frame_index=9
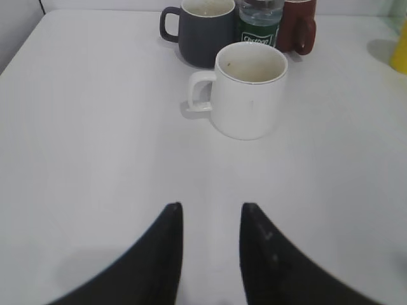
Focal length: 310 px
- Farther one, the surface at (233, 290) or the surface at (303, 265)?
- The surface at (233, 290)
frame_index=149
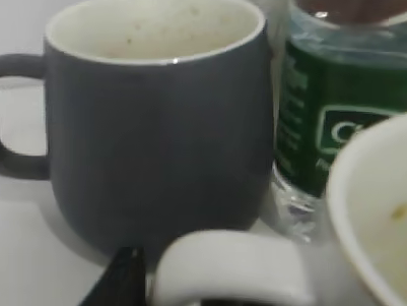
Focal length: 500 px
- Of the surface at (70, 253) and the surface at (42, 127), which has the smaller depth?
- The surface at (70, 253)
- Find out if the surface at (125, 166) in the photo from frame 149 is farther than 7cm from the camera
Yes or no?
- Yes
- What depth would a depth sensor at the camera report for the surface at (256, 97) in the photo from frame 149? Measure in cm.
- 17.0cm
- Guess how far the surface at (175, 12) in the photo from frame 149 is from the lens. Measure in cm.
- 20.9cm
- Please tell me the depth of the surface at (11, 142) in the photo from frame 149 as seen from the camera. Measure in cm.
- 26.3cm
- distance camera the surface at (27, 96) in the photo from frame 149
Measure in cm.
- 30.9cm
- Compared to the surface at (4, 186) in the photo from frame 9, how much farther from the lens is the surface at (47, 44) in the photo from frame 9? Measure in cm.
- 18.7cm
